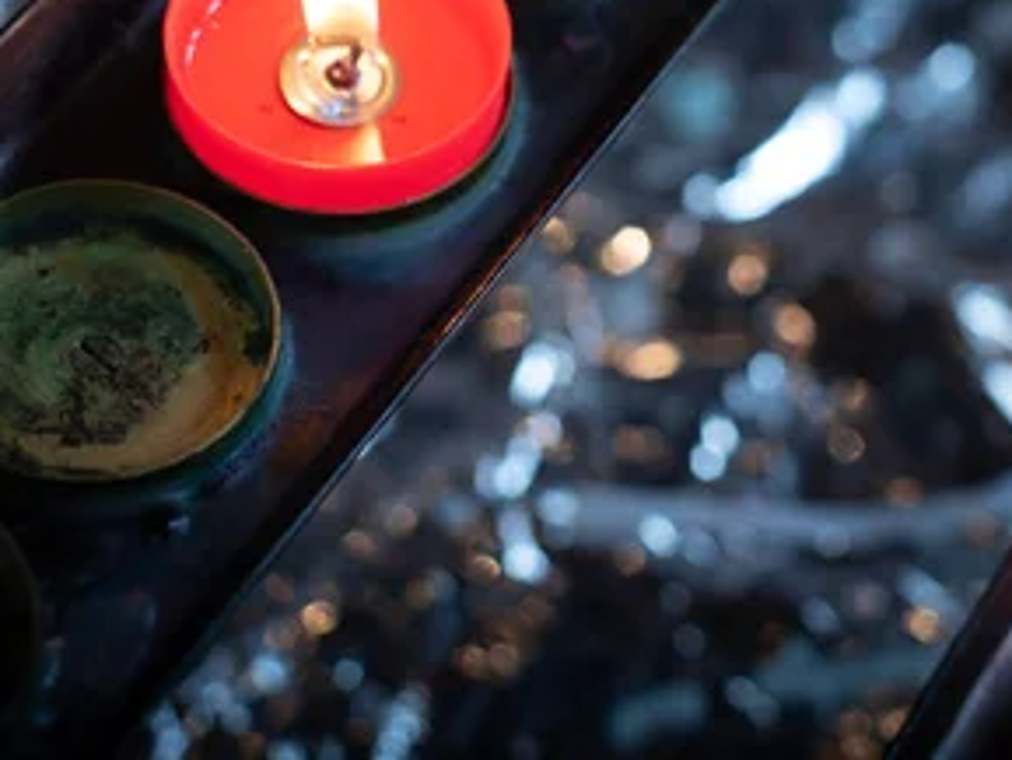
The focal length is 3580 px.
1. Tell me how far into the scene the round candle holder at (96, 334) sits, measured from the camera.
(A) 0.852m
(B) 0.579m
(C) 1.254m
(D) 0.393m
D
2. Where along the depth axis is the red candle at (337, 61), counting from the camera?
(A) 0.412m
(B) 1.303m
(C) 0.732m
A
3. what is distance between the round candle holder at (96, 334) and the red candle at (337, 61)
(A) 0.022m
(B) 0.043m
B
